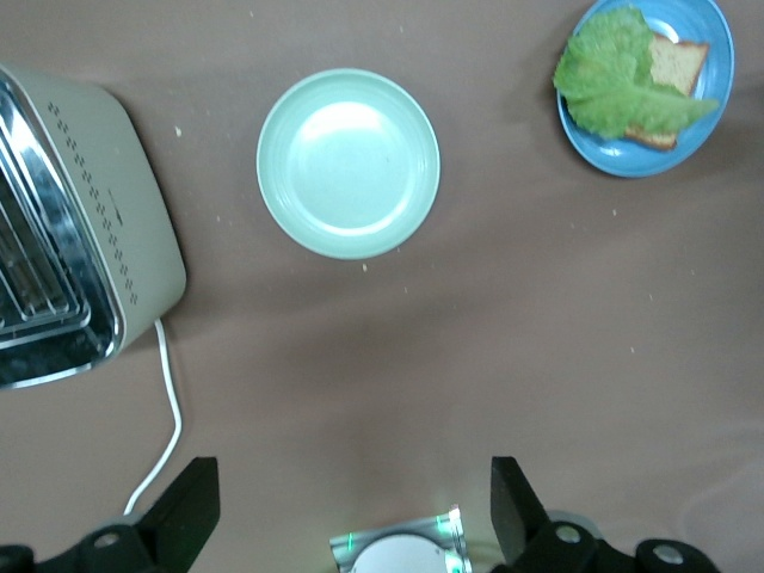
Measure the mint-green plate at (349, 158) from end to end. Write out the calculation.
Actual size ≈ 20.2 cm
Edges: (348, 69), (348, 258)
Size in the image = 258 - 69 = 189 px
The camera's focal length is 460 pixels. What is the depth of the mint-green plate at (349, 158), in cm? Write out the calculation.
Depth = focal length × actual size / size in the image = 460 × 20.2 / 189 = 49.2 cm
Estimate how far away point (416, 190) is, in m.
0.528
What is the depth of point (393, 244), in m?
0.537
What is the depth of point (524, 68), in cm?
51.1
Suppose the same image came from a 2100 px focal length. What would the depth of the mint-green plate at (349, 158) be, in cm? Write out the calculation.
Depth = focal length × actual size / size in the image = 2100 × 20.2 / 189 = 224.4 cm
